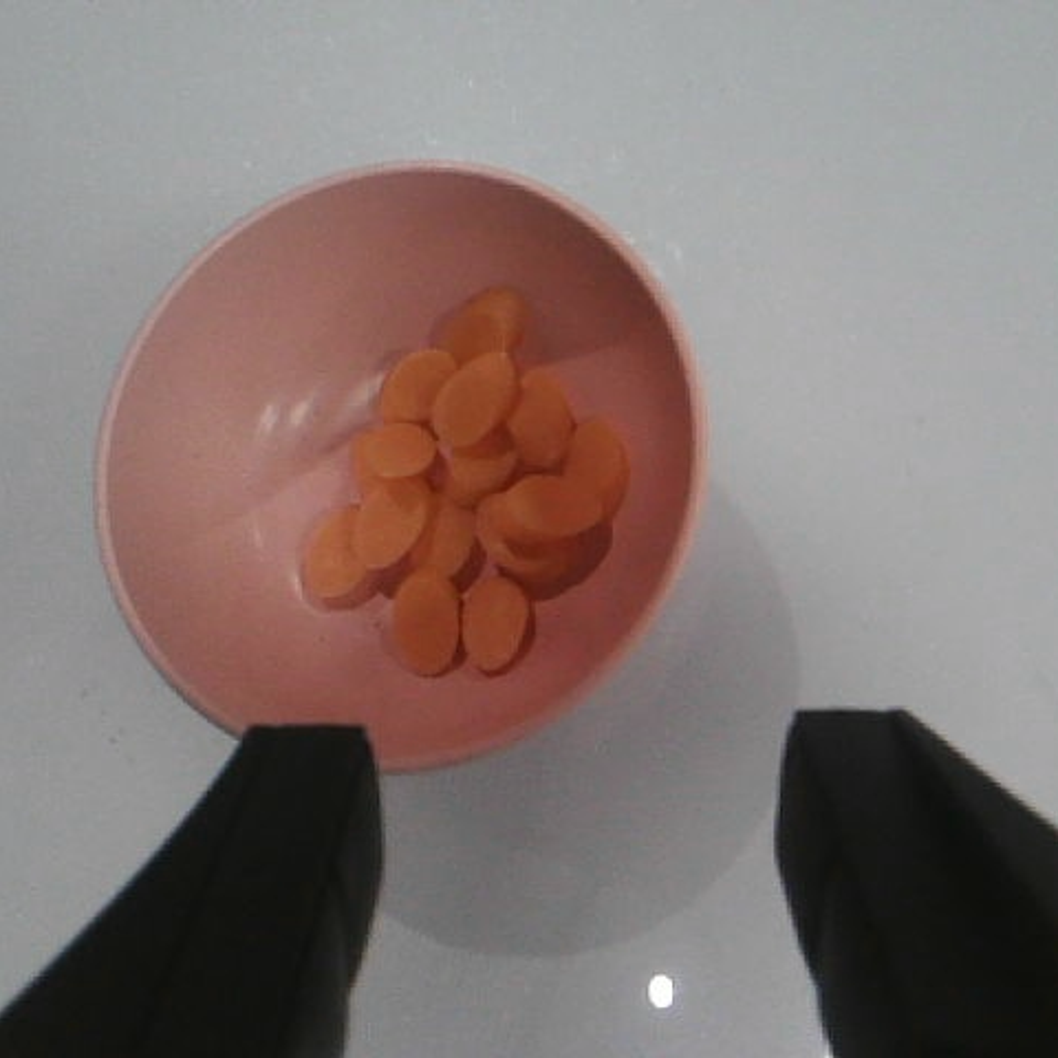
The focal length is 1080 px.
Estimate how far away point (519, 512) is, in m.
0.265
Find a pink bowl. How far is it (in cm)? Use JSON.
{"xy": [254, 364], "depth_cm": 27.6}
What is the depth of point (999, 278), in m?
0.289
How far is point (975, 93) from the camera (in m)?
0.303
